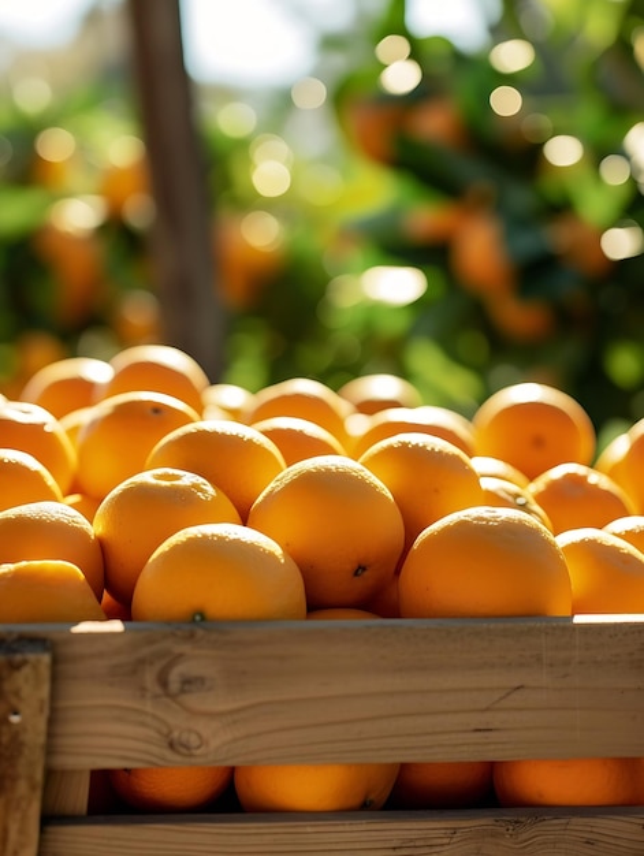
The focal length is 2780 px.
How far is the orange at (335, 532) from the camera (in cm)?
129.7
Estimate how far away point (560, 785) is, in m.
1.25
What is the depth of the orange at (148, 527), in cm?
130.3
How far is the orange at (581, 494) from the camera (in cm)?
140.9
